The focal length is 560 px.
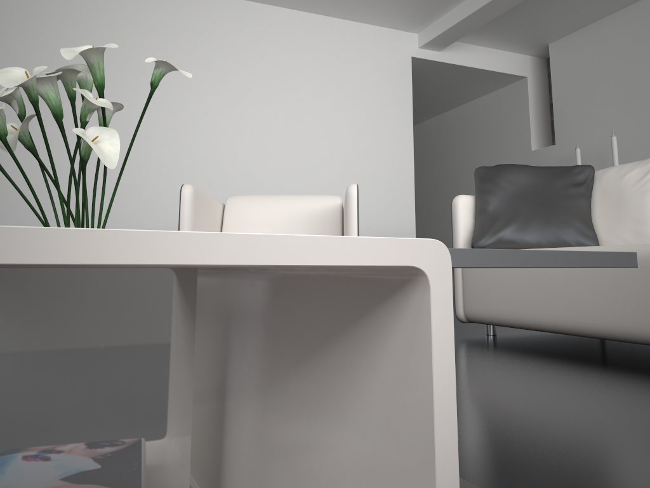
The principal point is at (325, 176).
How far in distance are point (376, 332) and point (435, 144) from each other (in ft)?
23.1

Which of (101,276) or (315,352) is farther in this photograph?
(101,276)

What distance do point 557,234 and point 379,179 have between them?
2.50m

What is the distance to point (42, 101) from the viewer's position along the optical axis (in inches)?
154

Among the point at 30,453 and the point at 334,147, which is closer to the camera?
the point at 30,453

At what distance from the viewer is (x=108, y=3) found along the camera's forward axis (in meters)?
4.20

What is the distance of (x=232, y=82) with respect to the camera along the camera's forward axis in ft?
14.7

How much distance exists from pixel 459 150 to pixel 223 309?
250 inches

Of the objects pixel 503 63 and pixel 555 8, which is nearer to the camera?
pixel 555 8

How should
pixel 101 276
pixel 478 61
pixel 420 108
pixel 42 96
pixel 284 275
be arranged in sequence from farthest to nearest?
pixel 420 108 → pixel 478 61 → pixel 42 96 → pixel 101 276 → pixel 284 275

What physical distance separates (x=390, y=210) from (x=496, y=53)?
2.08m

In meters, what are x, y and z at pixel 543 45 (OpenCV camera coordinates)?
(2.18, -1.31, 5.57)

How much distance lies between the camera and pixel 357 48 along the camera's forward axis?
5010 millimetres

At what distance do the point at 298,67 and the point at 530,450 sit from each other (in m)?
4.10

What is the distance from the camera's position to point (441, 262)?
32 centimetres

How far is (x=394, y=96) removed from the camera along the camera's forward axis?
16.7ft

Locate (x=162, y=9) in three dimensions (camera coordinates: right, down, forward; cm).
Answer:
(-126, -131, 436)

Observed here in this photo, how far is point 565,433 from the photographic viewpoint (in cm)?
103

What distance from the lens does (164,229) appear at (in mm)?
4114

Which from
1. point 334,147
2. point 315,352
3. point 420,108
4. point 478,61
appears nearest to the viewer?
point 315,352

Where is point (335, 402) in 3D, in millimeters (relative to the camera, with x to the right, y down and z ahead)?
(8, 164, 406)

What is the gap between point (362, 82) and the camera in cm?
498

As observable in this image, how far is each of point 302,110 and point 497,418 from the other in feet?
12.3
